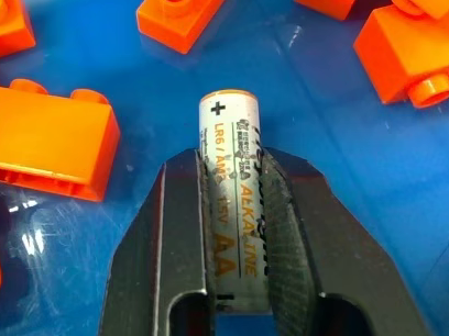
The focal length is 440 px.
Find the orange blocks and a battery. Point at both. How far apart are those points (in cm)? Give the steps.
Orange blocks: at (40, 141), depth ≈ 10.5 cm
Battery: at (236, 189), depth ≈ 9.2 cm
Difference across the image ≈ 4.6 cm
Depth difference = 10.5 - 9.2 = 1.3 cm
Total distance = sqrt(difference across the image^2 + depth difference^2) = sqrt(4.6^2 + 1.3^2) = 4.8 cm
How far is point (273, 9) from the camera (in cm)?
13.6
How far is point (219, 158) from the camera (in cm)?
9.6
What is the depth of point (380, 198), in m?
0.112
